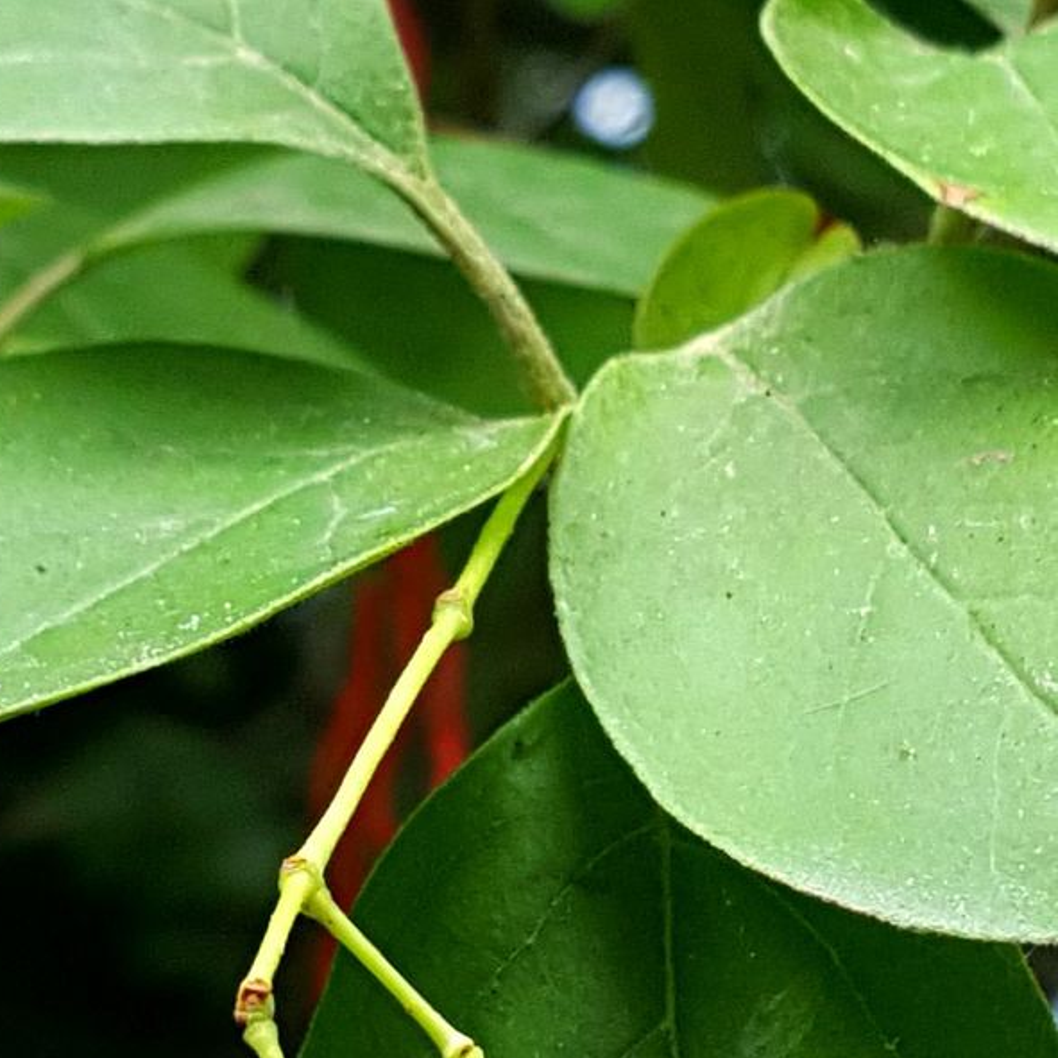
Question: The surface at (x=303, y=539) and the green stem @ (x=387, y=729): distance (cm)? Just the number.
Answer: 1.0

Question: What's the z-distance of the surface at (x=303, y=539) from the camera (cm)? Just the number.
Answer: 15.4

Question: Camera-to-green stem @ (x=387, y=729) range (cm)? Just the number.
Answer: 15.0

Question: In this picture, how far from the camera is the surface at (x=700, y=559) (cm)? Just the number.
Answer: 15.2

Question: Find the depth of the surface at (x=999, y=799). Report lengths in cm. Just the number.
Answer: 13.9

Question: Say how far the surface at (x=999, y=799) is from the surface at (x=700, y=559). Report lengths in cm. Just the number.
Answer: 1.9

